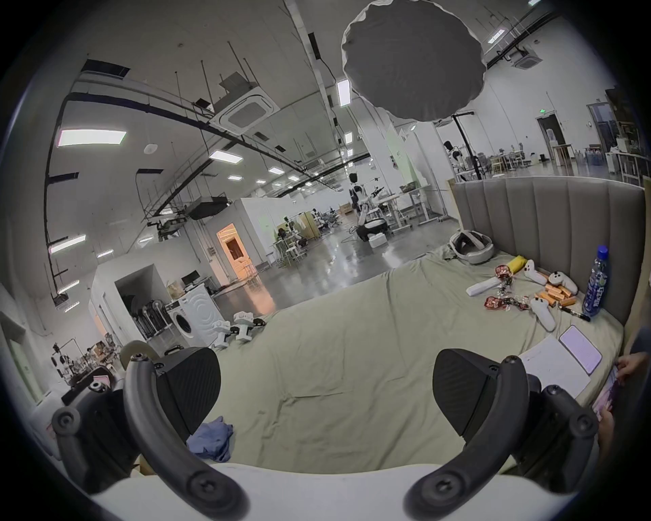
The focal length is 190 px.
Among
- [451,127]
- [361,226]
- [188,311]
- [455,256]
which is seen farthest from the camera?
[451,127]

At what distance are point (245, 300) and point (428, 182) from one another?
4832mm

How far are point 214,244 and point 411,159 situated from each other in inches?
308.50

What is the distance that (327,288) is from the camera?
2883mm

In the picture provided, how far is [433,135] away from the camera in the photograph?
2.077m

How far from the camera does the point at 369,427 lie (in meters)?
0.350

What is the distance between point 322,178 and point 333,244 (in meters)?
3.356

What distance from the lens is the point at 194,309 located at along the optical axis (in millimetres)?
2358

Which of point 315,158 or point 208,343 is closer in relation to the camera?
point 208,343

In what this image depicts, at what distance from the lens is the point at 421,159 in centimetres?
309.5

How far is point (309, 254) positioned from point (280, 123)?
5193 millimetres

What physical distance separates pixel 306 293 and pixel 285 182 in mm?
6240

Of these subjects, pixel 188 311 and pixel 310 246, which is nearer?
pixel 188 311

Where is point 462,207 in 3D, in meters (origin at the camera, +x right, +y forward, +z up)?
(0.807, 0.925, 0.313)

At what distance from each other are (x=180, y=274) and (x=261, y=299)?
5029 millimetres

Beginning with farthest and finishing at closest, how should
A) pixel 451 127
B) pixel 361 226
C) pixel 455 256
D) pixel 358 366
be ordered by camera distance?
pixel 451 127
pixel 361 226
pixel 455 256
pixel 358 366

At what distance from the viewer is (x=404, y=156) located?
3.393 m

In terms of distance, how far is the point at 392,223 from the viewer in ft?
14.570

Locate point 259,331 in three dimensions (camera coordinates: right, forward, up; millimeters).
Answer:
(-432, 1160, -463)

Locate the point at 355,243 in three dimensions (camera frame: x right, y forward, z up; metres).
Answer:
(0.747, 4.779, 0.432)

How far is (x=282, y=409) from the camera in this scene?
1.631 ft

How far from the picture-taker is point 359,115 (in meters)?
5.144

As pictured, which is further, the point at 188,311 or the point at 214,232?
the point at 214,232
